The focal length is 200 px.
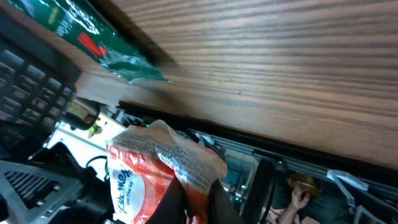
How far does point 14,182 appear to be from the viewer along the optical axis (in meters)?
0.203

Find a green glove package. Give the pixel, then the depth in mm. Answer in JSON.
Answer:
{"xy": [106, 42], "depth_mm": 206}

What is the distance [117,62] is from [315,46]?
0.209 m

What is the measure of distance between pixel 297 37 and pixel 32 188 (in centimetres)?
28.4

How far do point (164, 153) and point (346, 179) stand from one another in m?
0.236

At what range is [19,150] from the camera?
0.284 metres

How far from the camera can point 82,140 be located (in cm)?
237.4

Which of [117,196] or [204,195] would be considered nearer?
[204,195]

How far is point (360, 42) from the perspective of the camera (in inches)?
4.26

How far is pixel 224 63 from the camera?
0.179 m

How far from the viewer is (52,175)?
22.1 centimetres

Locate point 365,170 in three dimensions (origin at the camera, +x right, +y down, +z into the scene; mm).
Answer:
(189, 66, 224)

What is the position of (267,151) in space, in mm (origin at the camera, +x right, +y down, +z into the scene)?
(100, 57, 287)

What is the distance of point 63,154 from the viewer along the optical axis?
0.283m

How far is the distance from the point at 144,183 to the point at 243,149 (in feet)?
0.814

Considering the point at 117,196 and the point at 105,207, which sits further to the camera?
the point at 105,207

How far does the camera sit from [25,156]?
0.288 meters

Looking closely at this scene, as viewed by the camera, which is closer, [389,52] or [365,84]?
[389,52]
